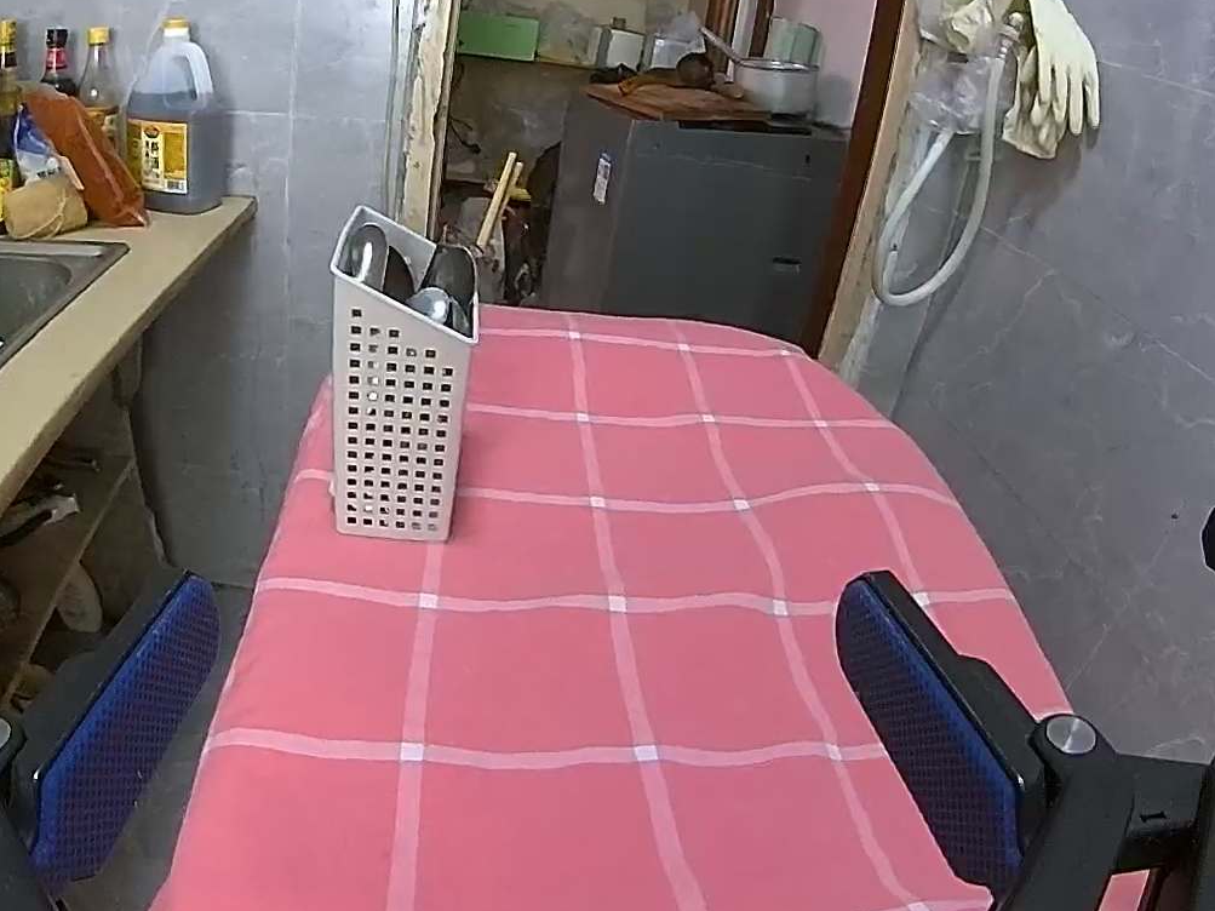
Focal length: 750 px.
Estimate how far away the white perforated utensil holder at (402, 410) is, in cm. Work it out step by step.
True span ≈ 7.1 cm
Edge pixels: (333, 373), (468, 373)
Span in pixels = 468 − 333 = 135 px
Depth = focal length × true span ÷ span in pixels = 750 × 7.1 ÷ 135 = 39.4 cm
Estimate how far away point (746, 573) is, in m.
0.434
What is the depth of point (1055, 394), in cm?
81.5
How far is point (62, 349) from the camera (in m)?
0.548
